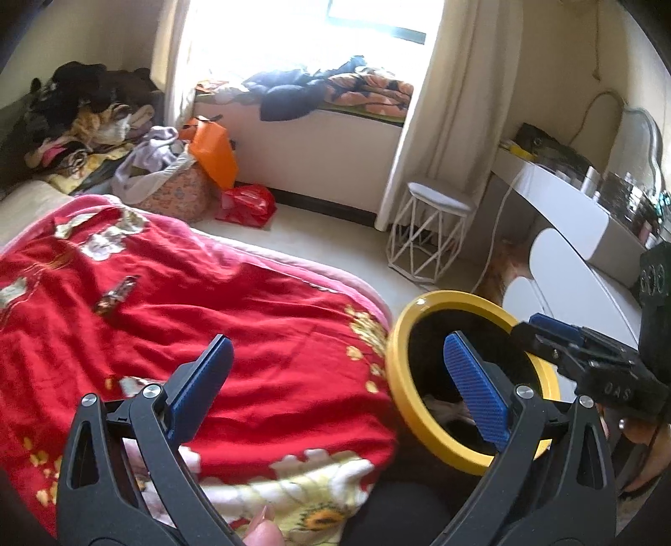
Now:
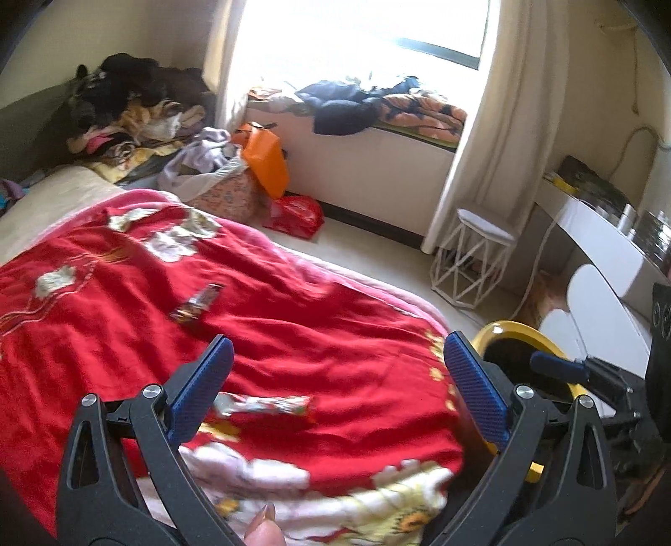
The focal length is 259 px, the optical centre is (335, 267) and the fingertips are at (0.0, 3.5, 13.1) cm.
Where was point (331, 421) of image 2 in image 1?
[228, 404]
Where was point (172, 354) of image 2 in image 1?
[95, 345]
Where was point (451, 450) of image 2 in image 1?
[373, 438]
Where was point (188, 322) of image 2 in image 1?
[105, 313]
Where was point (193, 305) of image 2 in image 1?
[110, 297]
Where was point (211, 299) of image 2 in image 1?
[127, 290]
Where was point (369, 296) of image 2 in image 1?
[282, 274]
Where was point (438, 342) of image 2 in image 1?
[361, 318]
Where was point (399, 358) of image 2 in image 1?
[309, 337]
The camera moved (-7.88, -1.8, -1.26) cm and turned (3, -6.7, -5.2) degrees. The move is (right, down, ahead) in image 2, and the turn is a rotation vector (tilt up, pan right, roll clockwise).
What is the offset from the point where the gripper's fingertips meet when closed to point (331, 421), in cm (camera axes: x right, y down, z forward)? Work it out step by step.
Same point in image 1: (228, 404)
Lens distortion: too large to triangulate
Depth ≈ 21.1 cm
Right of the camera ≈ -0.4 cm
Down from the camera ≈ 14.3 cm
Offset = (right, down, depth) - fingertips = (-0.4, 14.3, 21.1) - (0.0, 3.5, 13.1) = (-0.4, 10.8, 8.0) cm
Is that point where the fingertips would close? no
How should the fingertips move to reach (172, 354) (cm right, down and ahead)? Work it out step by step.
Same point in image 1: (95, 345)
Lens distortion: too large to triangulate
Depth ≈ 21.9 cm
Right of the camera ≈ -16.9 cm
Down from the camera ≈ 9.0 cm
Offset = (right, down, depth) - fingertips = (-16.9, 9.0, 21.9) - (0.0, 3.5, 13.1) = (-16.9, 5.5, 8.8) cm
Is that point where the fingertips would close? no
